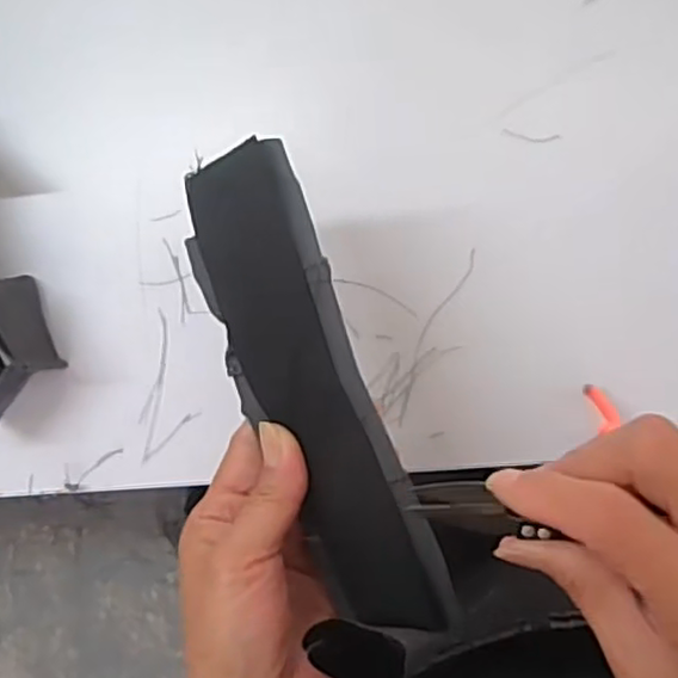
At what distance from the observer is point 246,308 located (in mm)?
281

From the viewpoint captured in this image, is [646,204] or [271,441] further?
[646,204]

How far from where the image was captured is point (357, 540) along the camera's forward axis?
27.8 centimetres

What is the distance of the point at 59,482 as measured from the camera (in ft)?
1.288

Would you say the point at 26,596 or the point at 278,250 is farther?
the point at 26,596

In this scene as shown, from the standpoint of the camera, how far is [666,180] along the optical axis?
1.140 ft

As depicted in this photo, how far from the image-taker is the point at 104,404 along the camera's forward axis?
0.389m

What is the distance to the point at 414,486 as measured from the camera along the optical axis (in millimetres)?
263

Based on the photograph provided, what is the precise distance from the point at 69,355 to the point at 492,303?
0.691ft

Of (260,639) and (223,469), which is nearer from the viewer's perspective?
(260,639)

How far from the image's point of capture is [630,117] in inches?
13.87

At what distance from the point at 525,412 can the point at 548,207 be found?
9.5 cm

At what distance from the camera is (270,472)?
27.9cm

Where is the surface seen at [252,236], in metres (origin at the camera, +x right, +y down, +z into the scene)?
(-0.031, -0.037, 0.279)

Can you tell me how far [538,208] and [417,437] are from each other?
120 millimetres

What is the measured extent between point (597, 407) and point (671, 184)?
0.342 ft

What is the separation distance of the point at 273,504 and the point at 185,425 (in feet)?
0.409

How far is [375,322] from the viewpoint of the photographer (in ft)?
1.219

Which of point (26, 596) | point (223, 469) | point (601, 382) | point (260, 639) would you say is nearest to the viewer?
point (260, 639)

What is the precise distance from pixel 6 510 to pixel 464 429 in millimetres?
1088

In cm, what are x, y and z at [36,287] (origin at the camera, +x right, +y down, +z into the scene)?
(-15.3, -2.6, 38.7)

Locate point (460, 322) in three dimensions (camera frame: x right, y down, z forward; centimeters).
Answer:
(5.7, -0.8, 36.6)

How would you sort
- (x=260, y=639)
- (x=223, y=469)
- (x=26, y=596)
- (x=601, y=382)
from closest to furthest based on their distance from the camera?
1. (x=260, y=639)
2. (x=223, y=469)
3. (x=601, y=382)
4. (x=26, y=596)
